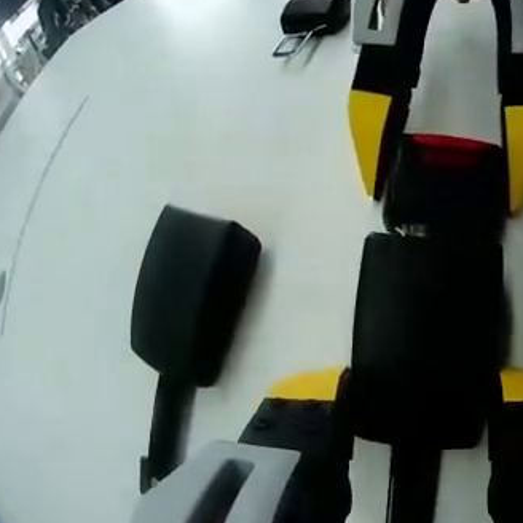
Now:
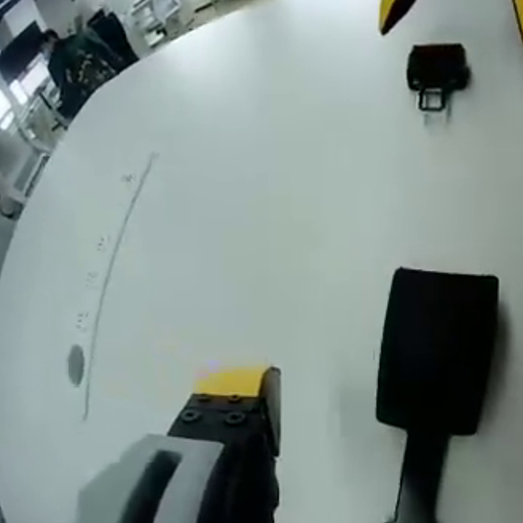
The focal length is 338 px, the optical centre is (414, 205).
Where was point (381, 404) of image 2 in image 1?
[137, 324]
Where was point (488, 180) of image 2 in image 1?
[315, 124]
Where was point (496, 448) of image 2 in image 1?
[240, 409]
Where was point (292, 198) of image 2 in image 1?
[156, 136]
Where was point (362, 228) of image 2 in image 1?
[191, 165]
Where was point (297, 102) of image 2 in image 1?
[195, 49]
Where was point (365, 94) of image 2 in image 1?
[250, 40]
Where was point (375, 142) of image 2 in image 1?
[235, 85]
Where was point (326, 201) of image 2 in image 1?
[176, 139]
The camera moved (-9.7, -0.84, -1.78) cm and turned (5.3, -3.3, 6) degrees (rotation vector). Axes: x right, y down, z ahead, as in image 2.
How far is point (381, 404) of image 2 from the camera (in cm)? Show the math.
Same point in image 1: (137, 324)
Lens distortion: too large to triangulate
Depth ~ 12.4 cm
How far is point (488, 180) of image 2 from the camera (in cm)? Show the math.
Same point in image 1: (315, 124)
Lens distortion: too large to triangulate
Depth ~ 20.9 cm
